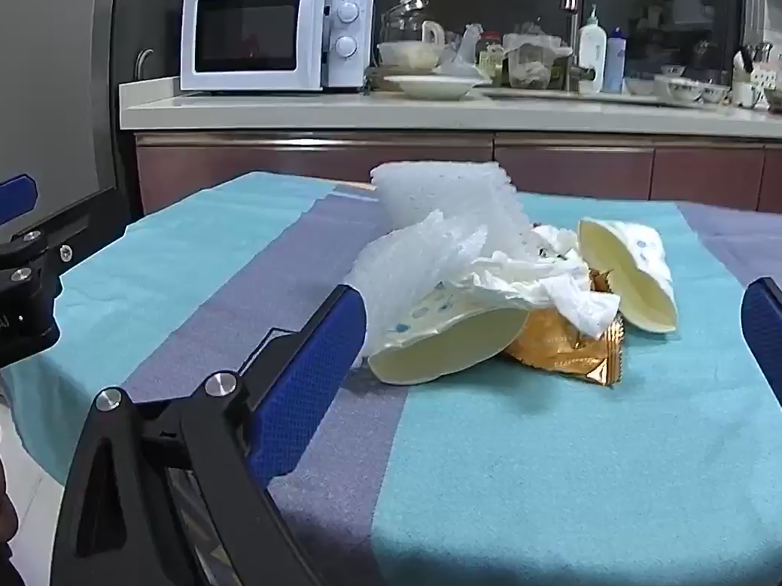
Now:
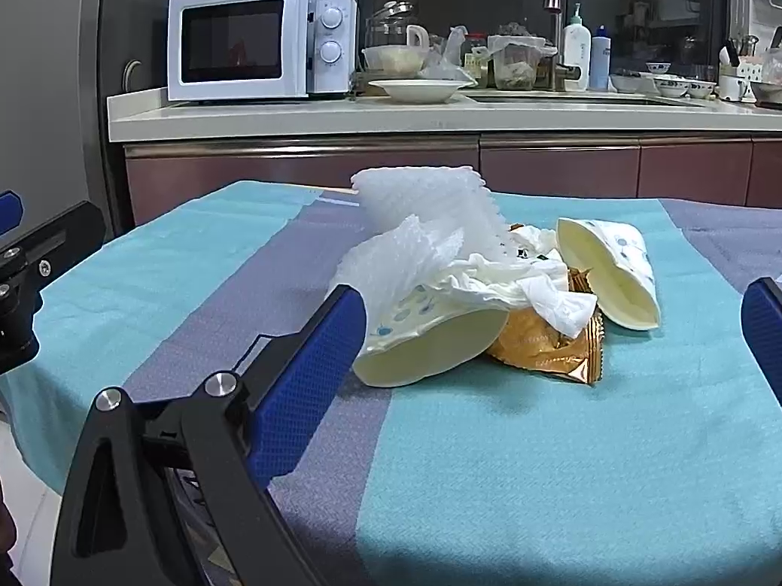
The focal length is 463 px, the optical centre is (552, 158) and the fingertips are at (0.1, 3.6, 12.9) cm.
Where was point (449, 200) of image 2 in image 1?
[473, 197]
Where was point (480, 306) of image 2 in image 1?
[501, 305]
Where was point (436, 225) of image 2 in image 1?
[460, 221]
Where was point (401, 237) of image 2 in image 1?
[426, 232]
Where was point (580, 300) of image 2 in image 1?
[603, 301]
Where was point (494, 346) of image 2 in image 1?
[513, 345]
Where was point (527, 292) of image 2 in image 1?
[550, 291]
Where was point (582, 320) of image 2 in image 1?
[605, 320]
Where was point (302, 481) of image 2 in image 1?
[315, 479]
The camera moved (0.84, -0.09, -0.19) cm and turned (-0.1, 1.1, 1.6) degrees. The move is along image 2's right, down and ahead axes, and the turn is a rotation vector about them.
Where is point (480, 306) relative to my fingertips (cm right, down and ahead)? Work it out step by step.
In image 1: (501, 305)
Lens distortion: too large to triangulate
Estimated depth ≈ 22.9 cm
Right of the camera ≈ -3.7 cm
Down from the camera ≈ 7.7 cm
Offset = (right, down, depth) - fingertips = (-3.7, 7.7, 22.9) - (0.1, 3.6, 12.9) = (-3.8, 4.1, 10.0) cm
Between the fingers? no
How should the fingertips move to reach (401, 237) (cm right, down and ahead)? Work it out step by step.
In image 1: (426, 232)
Lens distortion: too large to triangulate
Estimated depth ≈ 23.1 cm
Right of the camera ≈ -7.9 cm
Down from the camera ≈ 4.1 cm
Offset = (right, down, depth) - fingertips = (-7.9, 4.1, 23.1) - (0.1, 3.6, 12.9) = (-8.0, 0.5, 10.2) cm
Between the fingers? no
